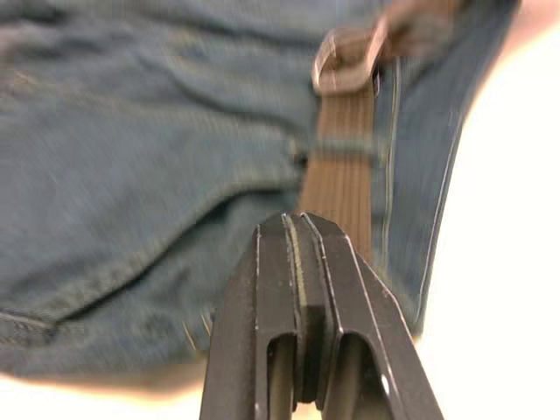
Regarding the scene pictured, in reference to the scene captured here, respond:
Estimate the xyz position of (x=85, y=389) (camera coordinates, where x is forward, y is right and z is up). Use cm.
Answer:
(13.8, -7.7, -7.2)

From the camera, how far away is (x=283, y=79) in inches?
8.97

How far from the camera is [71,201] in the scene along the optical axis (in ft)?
0.61

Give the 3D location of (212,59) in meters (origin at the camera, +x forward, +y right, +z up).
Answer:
(0.254, -0.049, 0.111)

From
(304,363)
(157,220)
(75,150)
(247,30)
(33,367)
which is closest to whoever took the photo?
(304,363)

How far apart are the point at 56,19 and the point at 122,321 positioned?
11.39 inches

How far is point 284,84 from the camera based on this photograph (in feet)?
0.73

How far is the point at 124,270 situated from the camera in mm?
155

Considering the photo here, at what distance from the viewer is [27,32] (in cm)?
27.0

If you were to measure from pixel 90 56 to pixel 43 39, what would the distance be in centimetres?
3.9

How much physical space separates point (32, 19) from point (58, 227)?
22.7cm

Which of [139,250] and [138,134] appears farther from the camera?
[138,134]

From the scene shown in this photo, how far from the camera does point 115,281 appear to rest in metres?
0.15

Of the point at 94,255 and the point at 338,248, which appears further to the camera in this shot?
the point at 94,255

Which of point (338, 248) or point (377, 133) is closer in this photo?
point (338, 248)

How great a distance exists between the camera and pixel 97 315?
14.4 centimetres

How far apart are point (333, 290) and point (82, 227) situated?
15.8 centimetres

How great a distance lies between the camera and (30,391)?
0.14 m

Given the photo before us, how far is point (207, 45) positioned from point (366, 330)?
264 mm

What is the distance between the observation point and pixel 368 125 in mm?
180

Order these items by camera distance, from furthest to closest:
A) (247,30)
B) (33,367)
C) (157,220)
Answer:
(247,30) → (157,220) → (33,367)

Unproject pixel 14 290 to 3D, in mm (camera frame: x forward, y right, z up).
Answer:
(154, -118, -36)

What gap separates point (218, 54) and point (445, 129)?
16.8cm
